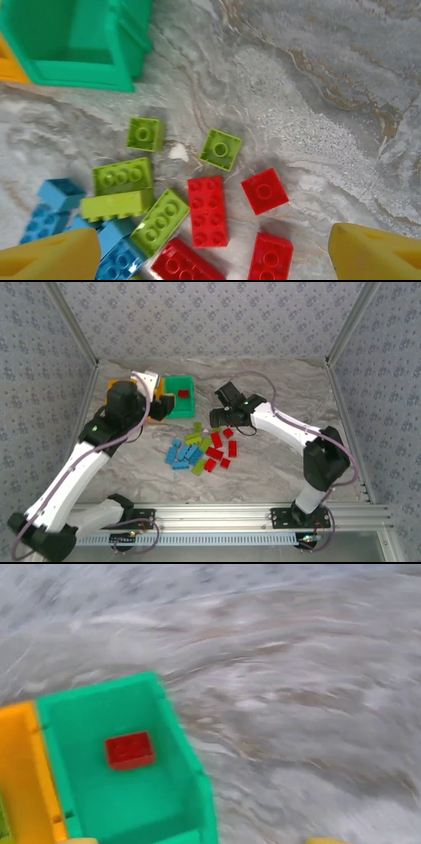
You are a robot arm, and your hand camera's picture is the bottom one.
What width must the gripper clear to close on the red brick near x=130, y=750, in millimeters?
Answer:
Around 50 mm, I'd say.
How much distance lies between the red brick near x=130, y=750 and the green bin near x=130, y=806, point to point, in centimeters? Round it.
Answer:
6 cm
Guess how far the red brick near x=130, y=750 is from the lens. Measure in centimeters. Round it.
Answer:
42 cm.
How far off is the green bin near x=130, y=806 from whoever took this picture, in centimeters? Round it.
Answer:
Somewhere near 40 cm.
